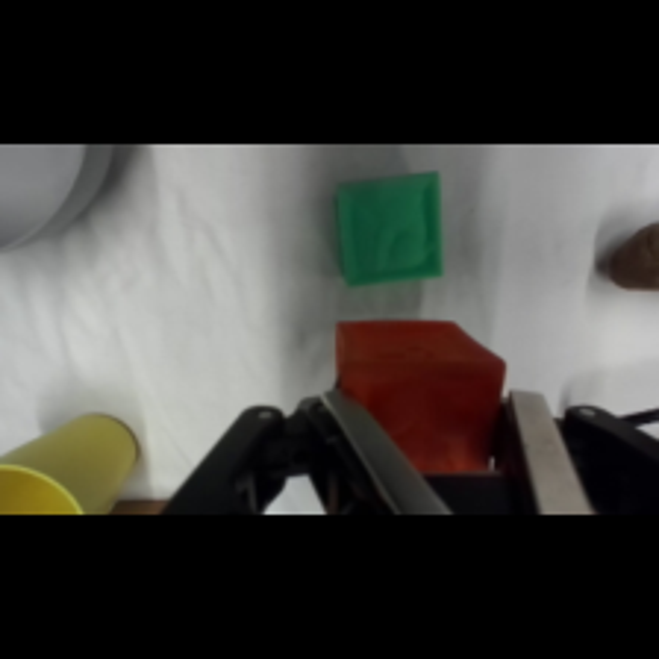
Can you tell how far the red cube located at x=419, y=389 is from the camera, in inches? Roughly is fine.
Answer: It's 4 inches away.
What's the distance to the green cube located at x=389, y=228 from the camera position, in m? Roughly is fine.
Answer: It's 0.19 metres away.
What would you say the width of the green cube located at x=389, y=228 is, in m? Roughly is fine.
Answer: Roughly 0.05 metres.
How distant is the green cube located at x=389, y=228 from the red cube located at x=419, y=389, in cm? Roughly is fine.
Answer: 11 centimetres or so.
